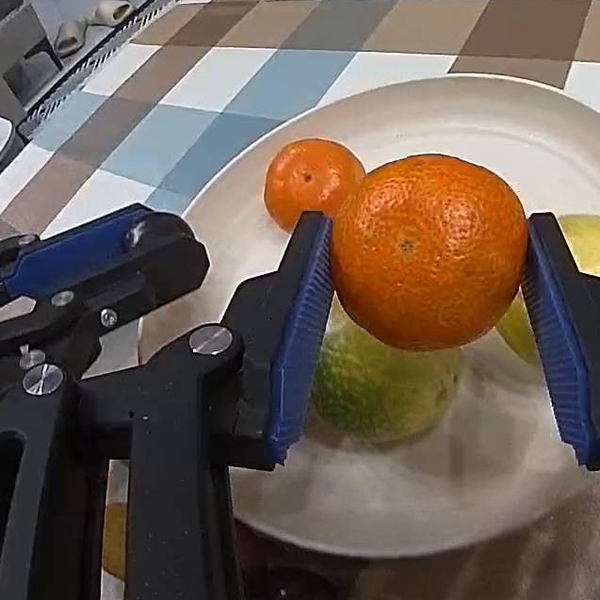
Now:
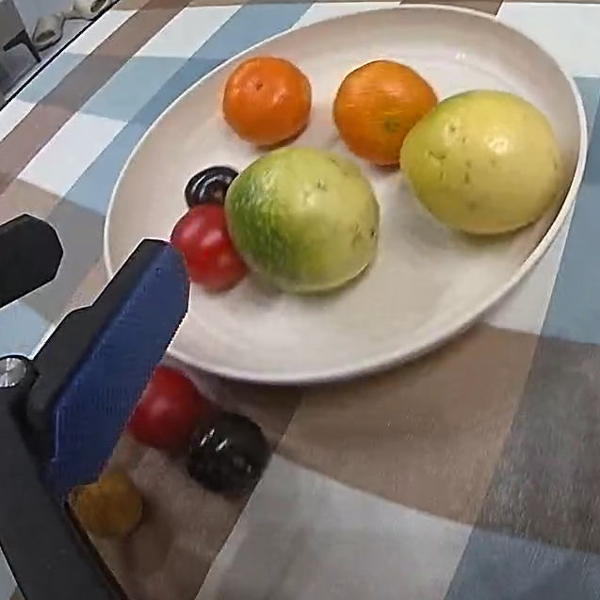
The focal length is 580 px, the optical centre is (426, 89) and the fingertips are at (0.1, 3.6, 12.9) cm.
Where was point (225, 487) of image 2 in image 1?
out of view
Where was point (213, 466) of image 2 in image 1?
out of view
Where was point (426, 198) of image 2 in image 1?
[513, 337]
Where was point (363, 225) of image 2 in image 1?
[447, 378]
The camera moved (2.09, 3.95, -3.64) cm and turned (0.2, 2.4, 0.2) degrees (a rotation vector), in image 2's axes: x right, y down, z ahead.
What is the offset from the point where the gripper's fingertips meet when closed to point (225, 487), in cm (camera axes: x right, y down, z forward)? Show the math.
Same point in image 1: out of view, so can't triangulate
Estimated depth ~ 14.2 cm
Right of the camera ~ -6.3 cm
Down from the camera ~ 12.5 cm
Offset = (right, down, depth) - fingertips = (-6.3, 12.5, 14.2) - (0.1, 3.6, 12.9) = (-6.4, 8.9, 1.3) cm
Would the fingertips close on that exact spot? no
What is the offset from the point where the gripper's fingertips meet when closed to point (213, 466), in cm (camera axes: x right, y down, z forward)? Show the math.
Same point in image 1: out of view, so can't triangulate
Estimated depth ~ 14.3 cm
Right of the camera ~ -6.6 cm
Down from the camera ~ 11.7 cm
Offset = (right, down, depth) - fingertips = (-6.6, 11.7, 14.3) - (0.1, 3.6, 12.9) = (-6.7, 8.1, 1.4) cm
Would the fingertips close on that exact spot? no
